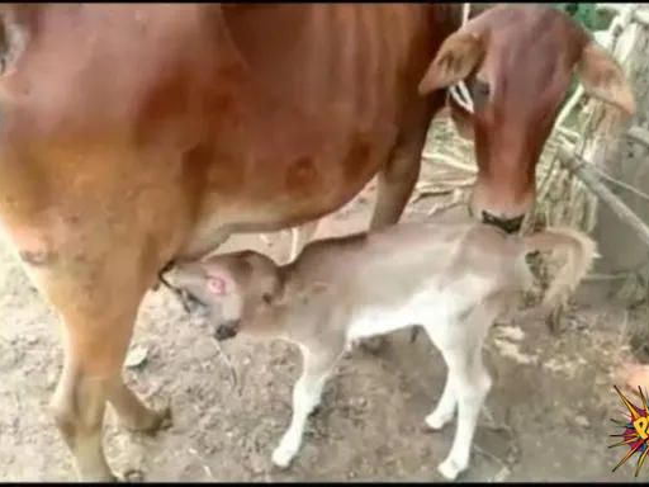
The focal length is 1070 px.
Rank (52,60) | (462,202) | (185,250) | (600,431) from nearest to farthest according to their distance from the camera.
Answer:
1. (52,60)
2. (185,250)
3. (600,431)
4. (462,202)

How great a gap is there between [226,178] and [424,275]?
0.37 meters

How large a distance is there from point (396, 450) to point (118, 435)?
482 mm

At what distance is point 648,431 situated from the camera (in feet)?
5.73

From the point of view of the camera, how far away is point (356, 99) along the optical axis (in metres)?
1.60

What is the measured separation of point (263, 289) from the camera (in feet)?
5.34

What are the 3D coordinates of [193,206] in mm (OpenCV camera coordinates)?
(-181, -52, 1465)

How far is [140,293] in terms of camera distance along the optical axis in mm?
1436

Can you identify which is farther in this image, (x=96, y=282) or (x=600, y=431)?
(x=600, y=431)

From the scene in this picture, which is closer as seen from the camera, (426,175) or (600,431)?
(600,431)

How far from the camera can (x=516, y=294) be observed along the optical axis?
1735 mm

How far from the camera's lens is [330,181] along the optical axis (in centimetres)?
163

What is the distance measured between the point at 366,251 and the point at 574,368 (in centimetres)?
63

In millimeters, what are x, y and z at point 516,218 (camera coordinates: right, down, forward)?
(302, -39, 1682)

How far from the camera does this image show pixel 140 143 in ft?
4.40

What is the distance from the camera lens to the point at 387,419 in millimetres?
1929

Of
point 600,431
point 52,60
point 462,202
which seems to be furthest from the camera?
point 462,202

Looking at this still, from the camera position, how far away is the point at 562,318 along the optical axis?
223 cm

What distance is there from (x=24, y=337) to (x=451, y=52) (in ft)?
3.35

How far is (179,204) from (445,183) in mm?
1272

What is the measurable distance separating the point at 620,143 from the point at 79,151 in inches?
48.9

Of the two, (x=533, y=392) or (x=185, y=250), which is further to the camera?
(x=533, y=392)

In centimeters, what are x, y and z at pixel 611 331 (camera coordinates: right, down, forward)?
(60, 18, 222)
